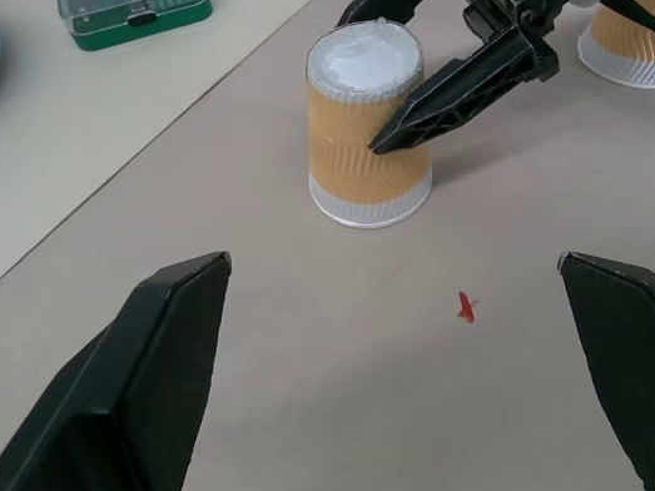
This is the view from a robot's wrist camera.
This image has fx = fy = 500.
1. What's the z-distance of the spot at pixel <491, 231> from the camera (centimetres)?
26 cm
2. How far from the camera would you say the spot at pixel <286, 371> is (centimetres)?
23 cm
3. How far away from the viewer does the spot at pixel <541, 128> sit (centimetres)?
30 cm
